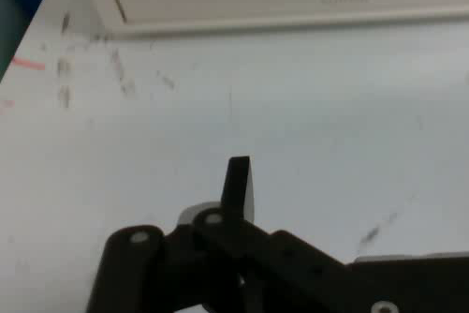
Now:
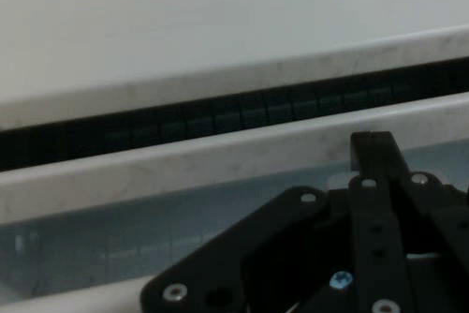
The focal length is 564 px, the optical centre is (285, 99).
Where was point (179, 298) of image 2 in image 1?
on the gripper
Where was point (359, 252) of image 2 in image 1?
on the gripper
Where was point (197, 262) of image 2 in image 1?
on the gripper
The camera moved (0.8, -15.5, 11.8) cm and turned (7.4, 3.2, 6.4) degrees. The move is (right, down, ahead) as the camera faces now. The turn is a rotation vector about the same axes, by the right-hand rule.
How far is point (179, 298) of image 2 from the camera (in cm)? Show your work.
Same point in image 1: it moves with the camera, so can't triangulate
Depth by eye ≈ 10.5 cm
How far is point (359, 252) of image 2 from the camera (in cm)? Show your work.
Same point in image 1: it moves with the camera, so can't triangulate
Depth by eye ≈ 11.1 cm
